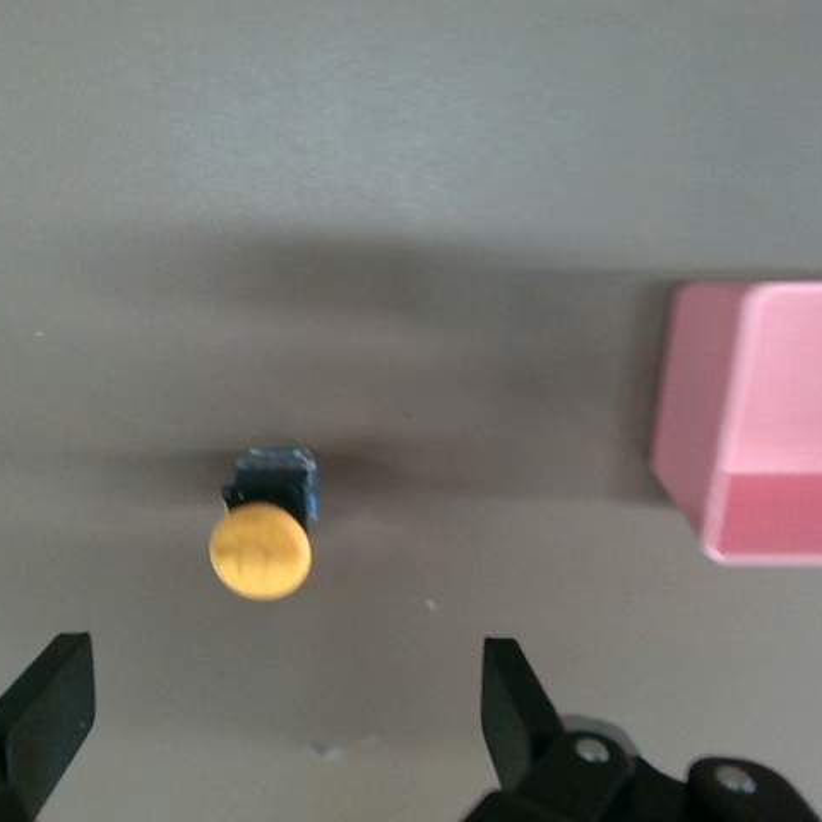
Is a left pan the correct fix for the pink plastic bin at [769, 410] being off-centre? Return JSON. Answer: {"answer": "no"}
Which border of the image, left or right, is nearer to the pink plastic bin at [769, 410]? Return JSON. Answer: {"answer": "right"}
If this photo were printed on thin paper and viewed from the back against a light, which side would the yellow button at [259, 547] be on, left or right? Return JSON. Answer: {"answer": "right"}
